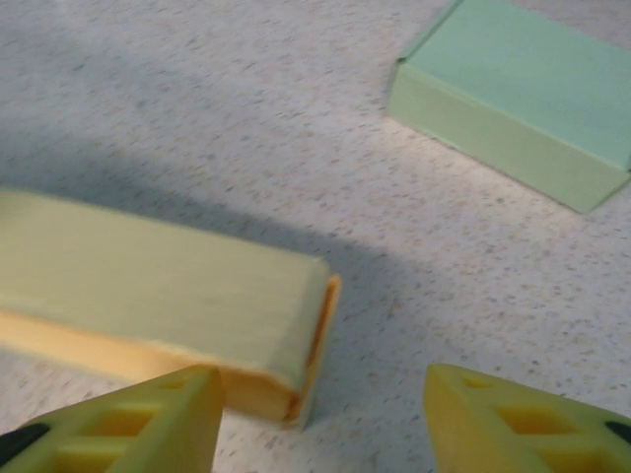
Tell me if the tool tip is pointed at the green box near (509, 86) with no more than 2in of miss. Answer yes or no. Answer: No
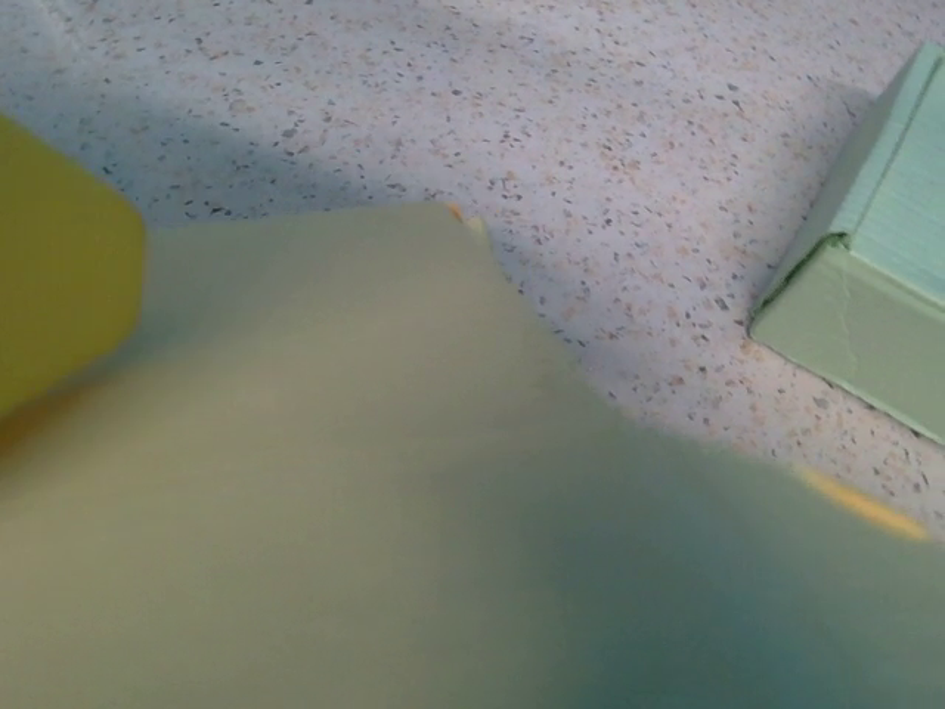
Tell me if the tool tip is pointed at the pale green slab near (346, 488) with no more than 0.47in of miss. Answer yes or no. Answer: No
